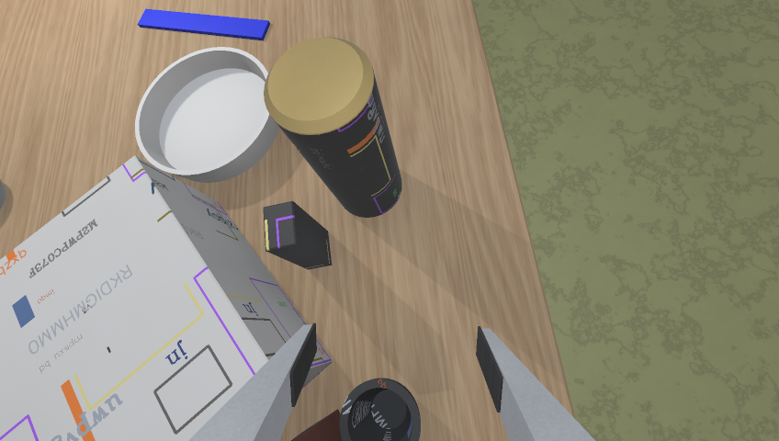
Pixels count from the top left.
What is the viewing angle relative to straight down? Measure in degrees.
19
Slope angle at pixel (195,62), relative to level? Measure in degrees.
82
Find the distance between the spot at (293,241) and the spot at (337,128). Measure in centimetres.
8
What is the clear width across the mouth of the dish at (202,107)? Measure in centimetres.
12
